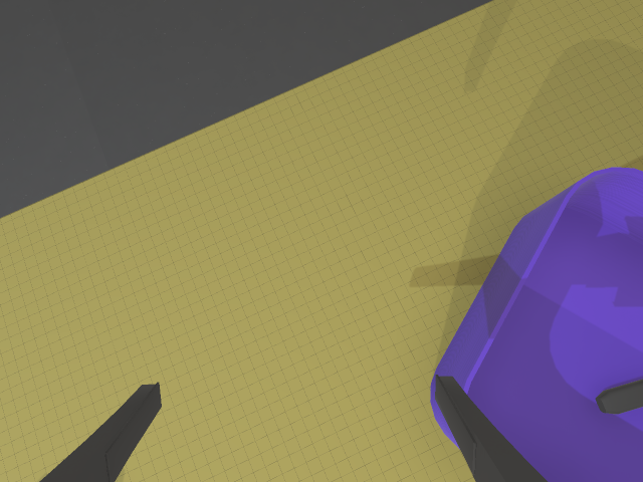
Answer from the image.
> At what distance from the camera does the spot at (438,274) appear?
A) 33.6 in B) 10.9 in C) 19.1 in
B) 10.9 in
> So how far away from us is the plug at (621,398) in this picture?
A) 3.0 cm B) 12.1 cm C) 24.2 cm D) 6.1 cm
C) 24.2 cm
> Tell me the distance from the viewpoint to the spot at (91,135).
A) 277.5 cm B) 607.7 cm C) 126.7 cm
C) 126.7 cm
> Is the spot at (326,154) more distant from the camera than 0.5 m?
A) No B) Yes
A) No
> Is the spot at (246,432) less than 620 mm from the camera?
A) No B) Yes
B) Yes
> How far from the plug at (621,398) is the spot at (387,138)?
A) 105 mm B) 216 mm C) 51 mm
B) 216 mm
